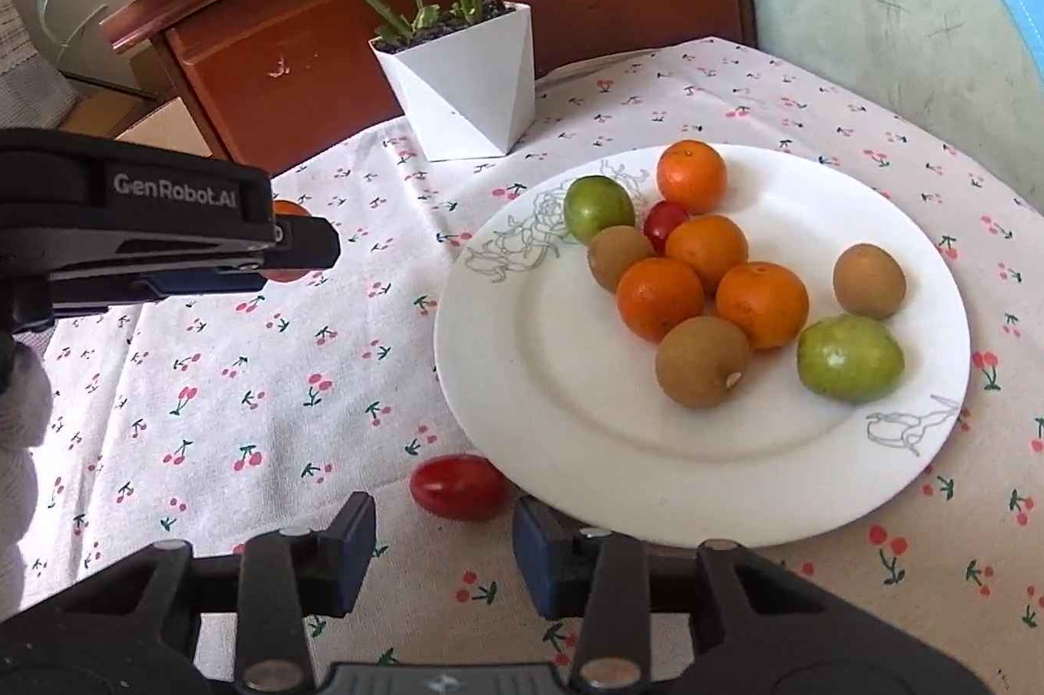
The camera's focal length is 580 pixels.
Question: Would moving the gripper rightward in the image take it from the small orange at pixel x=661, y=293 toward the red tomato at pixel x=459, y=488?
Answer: no

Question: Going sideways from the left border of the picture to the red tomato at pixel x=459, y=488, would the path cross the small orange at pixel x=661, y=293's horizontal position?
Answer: no

